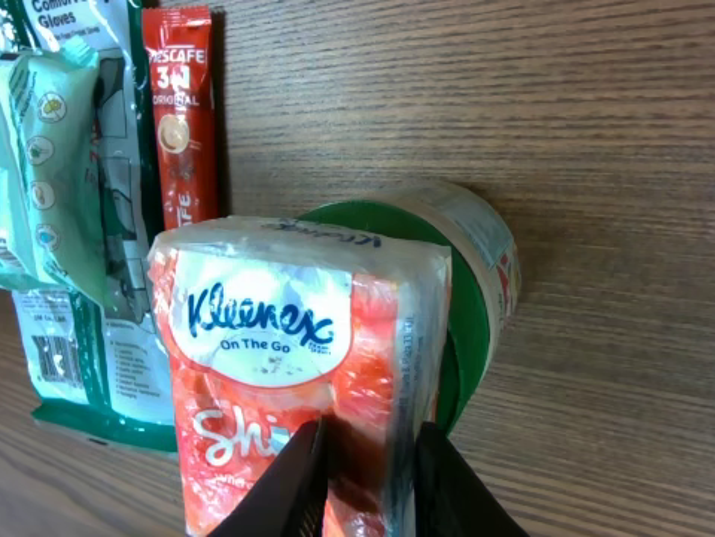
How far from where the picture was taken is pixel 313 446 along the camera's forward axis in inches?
3.16

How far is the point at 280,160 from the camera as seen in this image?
20.4 cm

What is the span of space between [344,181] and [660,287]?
11.8 centimetres

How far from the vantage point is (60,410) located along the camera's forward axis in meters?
0.308

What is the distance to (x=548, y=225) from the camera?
163mm

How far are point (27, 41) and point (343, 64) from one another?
164 millimetres

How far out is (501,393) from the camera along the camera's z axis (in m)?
0.187

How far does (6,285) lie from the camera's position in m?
0.256

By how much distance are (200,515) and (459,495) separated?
0.066 metres

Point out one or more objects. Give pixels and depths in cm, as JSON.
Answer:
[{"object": "red Nescafe stick", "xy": [182, 127], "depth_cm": 20.8}, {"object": "round green-lidded tub", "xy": [478, 276], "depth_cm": 11.8}, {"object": "red-and-white Kleenex tissue pack", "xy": [289, 336], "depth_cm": 8.4}]

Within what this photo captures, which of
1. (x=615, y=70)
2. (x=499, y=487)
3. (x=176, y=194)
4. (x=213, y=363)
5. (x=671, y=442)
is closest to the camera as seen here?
(x=213, y=363)

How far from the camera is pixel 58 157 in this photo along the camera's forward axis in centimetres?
21.1

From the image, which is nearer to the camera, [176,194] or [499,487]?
[499,487]

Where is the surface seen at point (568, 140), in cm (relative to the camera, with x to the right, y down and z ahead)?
(6.8, -4.1, 15.4)

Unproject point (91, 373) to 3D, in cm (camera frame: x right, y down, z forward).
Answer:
(-15.4, 6.1, 28.3)

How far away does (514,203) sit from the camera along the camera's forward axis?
16.6 cm

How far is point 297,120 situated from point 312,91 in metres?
0.013

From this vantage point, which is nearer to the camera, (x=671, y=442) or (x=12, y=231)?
(x=671, y=442)
